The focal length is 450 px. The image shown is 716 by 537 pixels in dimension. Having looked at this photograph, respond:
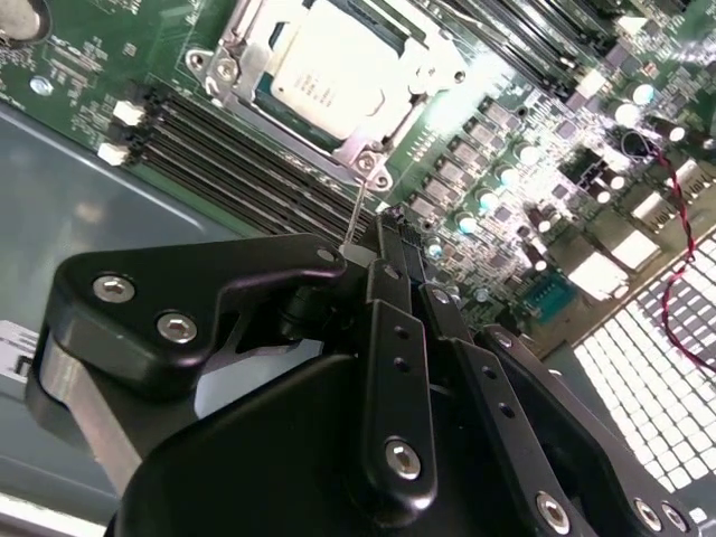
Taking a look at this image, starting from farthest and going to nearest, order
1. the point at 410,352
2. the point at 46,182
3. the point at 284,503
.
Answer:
the point at 46,182
the point at 410,352
the point at 284,503

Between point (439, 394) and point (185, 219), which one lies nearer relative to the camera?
point (439, 394)

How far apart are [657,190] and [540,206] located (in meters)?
0.048

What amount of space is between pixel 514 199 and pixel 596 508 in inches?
6.08

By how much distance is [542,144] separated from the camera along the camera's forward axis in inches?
7.83

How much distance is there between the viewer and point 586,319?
213 mm

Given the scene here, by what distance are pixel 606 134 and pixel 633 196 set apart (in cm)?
3.2

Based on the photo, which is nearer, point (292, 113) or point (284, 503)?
point (284, 503)

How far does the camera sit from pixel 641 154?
0.599 feet

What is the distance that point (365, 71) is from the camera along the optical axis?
0.580 ft

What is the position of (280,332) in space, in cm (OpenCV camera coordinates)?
(-1.9, 1.7, 11.0)

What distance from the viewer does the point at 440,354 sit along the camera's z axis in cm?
10.6

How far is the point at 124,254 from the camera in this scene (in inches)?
3.20

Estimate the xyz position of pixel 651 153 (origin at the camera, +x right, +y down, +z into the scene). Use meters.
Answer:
(0.122, -0.046, 0.181)

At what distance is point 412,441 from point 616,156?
18.9 centimetres

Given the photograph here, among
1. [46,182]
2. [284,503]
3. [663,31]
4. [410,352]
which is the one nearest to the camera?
[284,503]

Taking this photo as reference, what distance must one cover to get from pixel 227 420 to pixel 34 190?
0.196 m

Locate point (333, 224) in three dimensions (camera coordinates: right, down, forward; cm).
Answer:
(-1.1, -2.0, 21.9)

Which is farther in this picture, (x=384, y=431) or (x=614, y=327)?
(x=614, y=327)

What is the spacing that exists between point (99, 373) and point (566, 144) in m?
0.200

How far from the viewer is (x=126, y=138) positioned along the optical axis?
18.4 cm

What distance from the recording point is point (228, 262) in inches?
3.68

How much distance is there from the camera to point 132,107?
0.176 m
